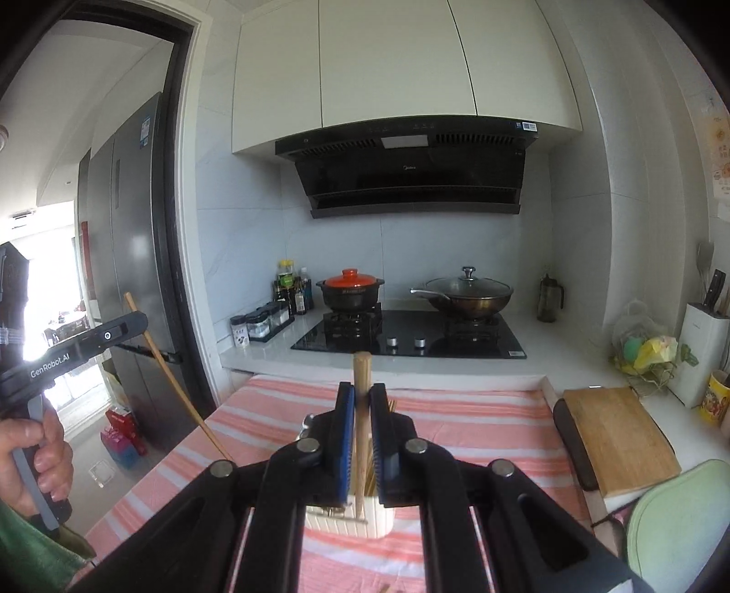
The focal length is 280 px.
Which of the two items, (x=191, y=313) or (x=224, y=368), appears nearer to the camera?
(x=191, y=313)

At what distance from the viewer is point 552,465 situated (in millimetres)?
401

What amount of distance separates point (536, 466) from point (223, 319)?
1029 millimetres

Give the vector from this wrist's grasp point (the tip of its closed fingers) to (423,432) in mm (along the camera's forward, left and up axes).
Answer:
(446, -140, -223)

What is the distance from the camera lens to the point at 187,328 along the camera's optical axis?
2.682 feet

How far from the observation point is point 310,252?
4.352 ft

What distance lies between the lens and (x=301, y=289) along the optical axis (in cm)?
128.1

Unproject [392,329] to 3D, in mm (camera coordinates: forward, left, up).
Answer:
(1035, -120, -51)

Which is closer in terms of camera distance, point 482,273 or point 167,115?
point 167,115

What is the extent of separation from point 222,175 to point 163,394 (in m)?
1.00

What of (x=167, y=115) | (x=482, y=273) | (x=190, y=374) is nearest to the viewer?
(x=167, y=115)

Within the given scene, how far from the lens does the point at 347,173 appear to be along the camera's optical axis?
3.284ft

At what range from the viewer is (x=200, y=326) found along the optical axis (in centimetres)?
81.9

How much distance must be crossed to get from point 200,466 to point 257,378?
0.39 m

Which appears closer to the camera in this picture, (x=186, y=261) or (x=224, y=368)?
(x=186, y=261)

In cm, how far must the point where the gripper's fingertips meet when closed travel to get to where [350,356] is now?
72.6

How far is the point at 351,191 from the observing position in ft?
3.47

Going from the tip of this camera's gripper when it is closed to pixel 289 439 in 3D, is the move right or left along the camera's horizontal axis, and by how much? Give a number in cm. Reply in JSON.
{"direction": "left", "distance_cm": 16.2}

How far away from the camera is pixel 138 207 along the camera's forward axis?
76.0cm

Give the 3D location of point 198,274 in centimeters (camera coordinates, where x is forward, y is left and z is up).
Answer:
(79.2, 52.3, 13.1)

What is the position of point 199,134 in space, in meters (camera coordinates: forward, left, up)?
(0.691, 0.547, 0.616)

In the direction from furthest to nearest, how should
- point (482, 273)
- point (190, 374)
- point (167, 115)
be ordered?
point (482, 273) > point (190, 374) > point (167, 115)

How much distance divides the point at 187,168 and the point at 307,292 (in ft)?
2.60

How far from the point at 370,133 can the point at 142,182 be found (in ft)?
2.79

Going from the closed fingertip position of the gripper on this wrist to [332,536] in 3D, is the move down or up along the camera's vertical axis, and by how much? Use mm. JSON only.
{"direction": "down", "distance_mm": 314}

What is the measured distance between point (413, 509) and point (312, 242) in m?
1.19

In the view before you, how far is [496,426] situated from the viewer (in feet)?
1.81
